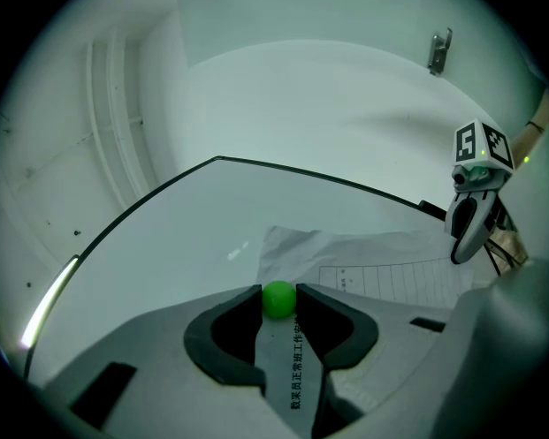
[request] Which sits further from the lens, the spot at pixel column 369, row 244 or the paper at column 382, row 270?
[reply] spot at pixel column 369, row 244
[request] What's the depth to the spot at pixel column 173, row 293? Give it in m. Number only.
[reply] 0.091
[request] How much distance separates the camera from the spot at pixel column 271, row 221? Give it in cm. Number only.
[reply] 16.2
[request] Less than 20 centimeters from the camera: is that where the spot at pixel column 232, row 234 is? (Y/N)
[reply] Y
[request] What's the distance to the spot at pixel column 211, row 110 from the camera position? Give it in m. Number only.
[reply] 0.747
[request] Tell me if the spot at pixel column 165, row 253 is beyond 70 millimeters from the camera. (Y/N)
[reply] Y
